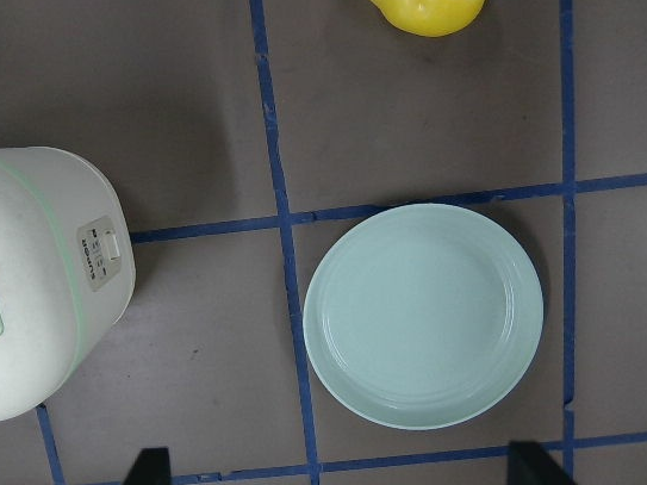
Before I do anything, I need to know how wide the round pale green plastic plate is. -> roughly 20.2 centimetres
